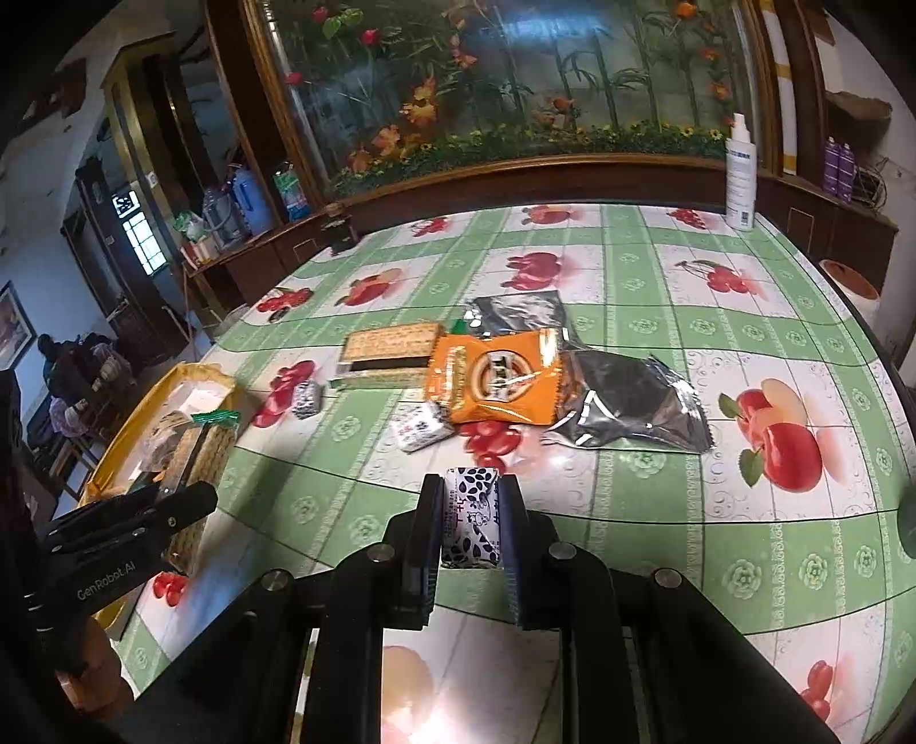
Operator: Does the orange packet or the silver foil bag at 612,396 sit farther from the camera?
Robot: orange packet
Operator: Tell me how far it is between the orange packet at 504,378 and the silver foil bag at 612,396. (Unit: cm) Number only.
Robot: 6.7
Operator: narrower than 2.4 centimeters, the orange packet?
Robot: no
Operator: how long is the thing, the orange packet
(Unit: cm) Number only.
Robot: 8.6
